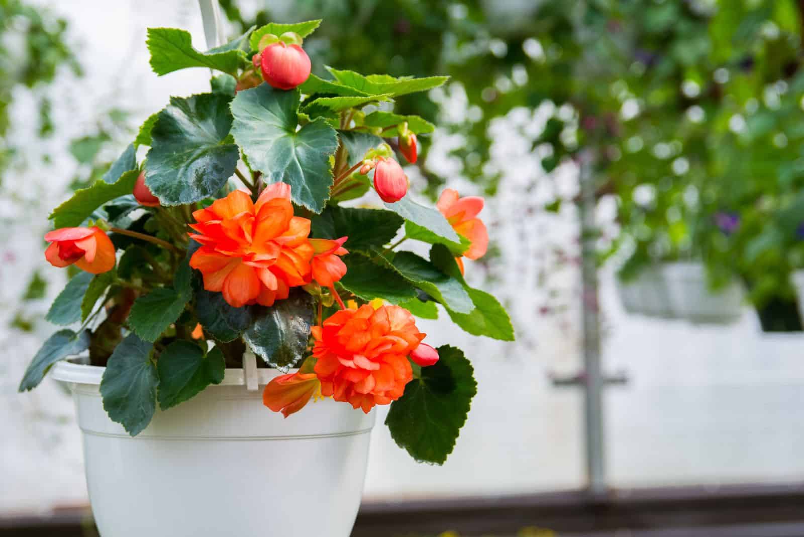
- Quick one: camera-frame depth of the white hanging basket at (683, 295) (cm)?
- Approx. 210.8 centimeters.
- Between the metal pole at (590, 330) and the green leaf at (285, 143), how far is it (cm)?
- Approx. 171.1 centimeters.
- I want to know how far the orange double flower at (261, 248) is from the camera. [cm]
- Approx. 75.1 centimeters.
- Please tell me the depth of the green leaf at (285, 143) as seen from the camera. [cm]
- Approx. 79.8 centimeters.
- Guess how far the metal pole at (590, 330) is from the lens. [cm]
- Approx. 241.3 centimeters.
